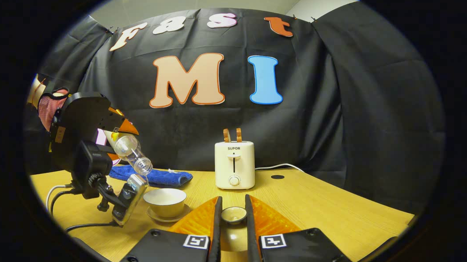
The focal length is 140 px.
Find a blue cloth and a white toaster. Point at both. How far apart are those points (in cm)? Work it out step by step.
Blue cloth: pixel (165, 180), depth ≈ 43.6 cm
White toaster: pixel (233, 152), depth ≈ 46.6 cm
Offset across the image ≈ 26.9 cm
Depth offset = 46.6 − 43.6 = 3.0 cm
Total distance = √(offset across the image² + depth offset²) = √(26.9² + 3.0²) = 27.1 cm
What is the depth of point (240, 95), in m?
0.713
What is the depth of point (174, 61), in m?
0.622
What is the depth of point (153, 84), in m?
0.652
